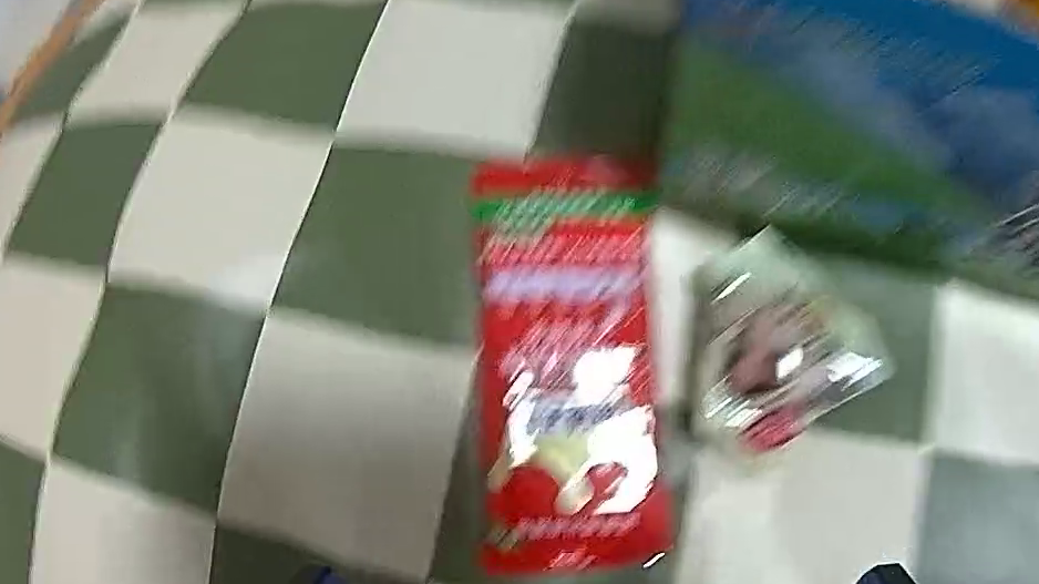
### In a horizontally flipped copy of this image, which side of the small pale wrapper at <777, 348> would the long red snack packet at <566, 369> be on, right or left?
right

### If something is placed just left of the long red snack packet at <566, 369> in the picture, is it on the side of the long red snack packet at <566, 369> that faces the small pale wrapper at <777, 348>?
no

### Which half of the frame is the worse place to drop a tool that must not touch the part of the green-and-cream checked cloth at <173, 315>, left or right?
left

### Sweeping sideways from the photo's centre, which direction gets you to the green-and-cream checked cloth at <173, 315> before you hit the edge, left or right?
left

